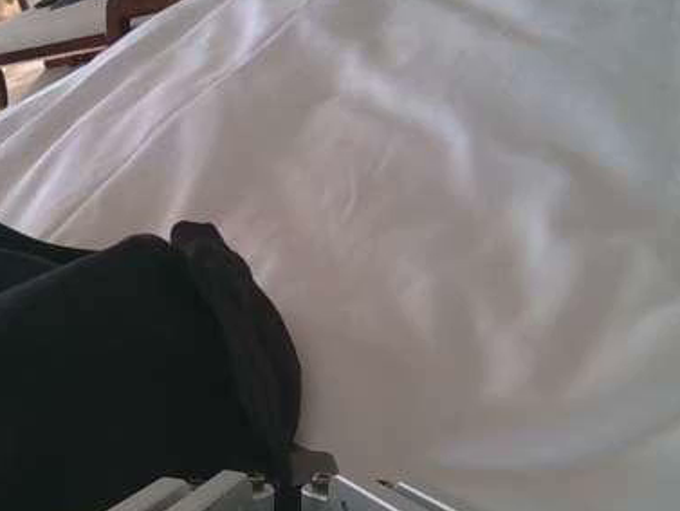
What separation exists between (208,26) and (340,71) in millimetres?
342

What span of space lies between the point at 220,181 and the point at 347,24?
288mm

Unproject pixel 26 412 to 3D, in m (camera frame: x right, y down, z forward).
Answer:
(-0.092, 0.046, 0.195)

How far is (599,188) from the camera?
0.34m

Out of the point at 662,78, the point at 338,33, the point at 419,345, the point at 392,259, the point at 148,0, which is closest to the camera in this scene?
the point at 419,345

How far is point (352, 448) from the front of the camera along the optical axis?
0.23 meters

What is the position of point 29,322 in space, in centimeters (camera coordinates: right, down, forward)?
(-9.7, 2.1, 20.9)

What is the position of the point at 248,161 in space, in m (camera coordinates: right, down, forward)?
(-0.057, -0.057, 0.435)

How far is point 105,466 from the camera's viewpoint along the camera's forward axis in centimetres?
19.9

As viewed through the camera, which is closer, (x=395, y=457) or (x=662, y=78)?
(x=395, y=457)

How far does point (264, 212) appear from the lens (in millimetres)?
381

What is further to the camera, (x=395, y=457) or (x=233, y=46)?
(x=233, y=46)

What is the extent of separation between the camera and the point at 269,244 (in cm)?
35.1

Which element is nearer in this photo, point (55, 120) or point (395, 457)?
point (395, 457)

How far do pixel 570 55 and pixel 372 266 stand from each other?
0.23 m

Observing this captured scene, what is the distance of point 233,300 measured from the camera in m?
0.23

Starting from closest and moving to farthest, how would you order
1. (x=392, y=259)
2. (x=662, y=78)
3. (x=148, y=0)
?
(x=392, y=259) < (x=662, y=78) < (x=148, y=0)

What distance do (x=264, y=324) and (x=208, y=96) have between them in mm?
349

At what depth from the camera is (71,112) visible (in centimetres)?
63.8

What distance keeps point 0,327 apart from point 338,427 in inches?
4.48

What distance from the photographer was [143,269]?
9.18 inches

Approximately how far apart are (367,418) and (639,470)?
80 millimetres

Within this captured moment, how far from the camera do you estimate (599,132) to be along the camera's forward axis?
376 mm
